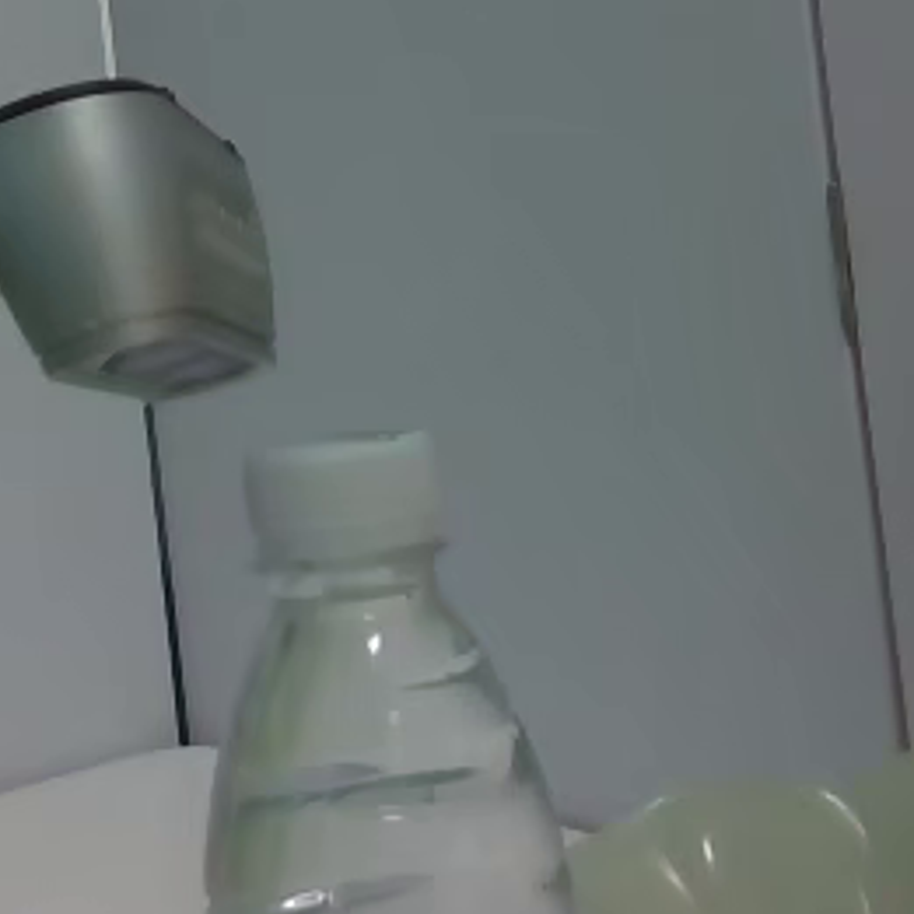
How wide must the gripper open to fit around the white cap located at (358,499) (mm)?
18 millimetres

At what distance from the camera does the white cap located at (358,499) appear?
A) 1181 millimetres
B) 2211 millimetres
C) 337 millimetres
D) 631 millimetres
C

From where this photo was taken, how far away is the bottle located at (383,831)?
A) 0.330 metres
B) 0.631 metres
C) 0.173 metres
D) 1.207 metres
A

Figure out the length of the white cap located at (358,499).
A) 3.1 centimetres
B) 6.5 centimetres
A

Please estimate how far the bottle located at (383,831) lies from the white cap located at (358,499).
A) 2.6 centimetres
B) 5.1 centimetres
B

